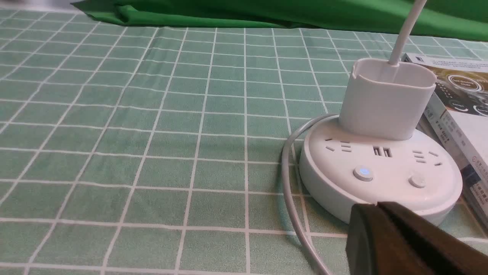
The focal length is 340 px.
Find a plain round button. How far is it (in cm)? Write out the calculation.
Pixel: (363, 173)
Opposite edges: (354, 169), (372, 178)
Apparent span = √((372 − 354)² + (178 − 169)²) = 20 px
Actual span ≈ 1.6 cm
Distance from the camera = focal length × actual span / apparent span = 340 × 1.6 / 20 = 27.2 cm
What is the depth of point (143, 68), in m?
0.467
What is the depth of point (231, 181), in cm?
30.9
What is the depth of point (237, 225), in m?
0.272
